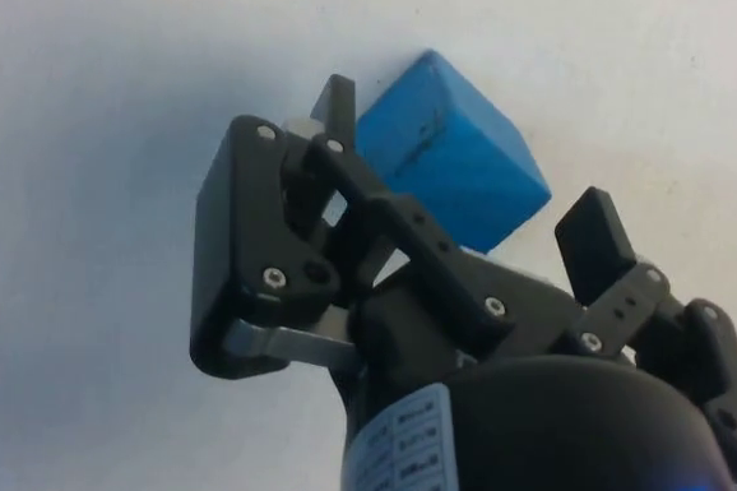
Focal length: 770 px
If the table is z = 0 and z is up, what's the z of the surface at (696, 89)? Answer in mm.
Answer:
0 mm
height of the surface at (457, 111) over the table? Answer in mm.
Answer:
47 mm
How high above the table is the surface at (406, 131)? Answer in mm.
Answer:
36 mm
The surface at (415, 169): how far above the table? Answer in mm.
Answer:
53 mm
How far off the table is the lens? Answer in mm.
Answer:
267 mm
